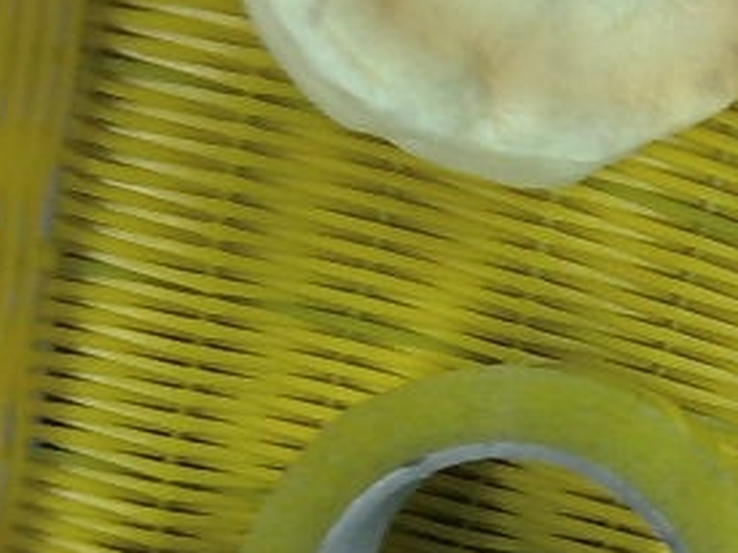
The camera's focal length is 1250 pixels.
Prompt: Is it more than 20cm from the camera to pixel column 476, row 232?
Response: Yes

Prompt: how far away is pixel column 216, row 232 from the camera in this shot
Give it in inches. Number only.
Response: 11.0

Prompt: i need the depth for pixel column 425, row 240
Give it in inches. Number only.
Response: 11.0

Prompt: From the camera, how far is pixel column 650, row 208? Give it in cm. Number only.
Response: 27.5

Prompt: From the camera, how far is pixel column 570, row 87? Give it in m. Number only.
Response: 0.234

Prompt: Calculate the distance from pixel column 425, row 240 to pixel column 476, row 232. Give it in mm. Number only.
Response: 12

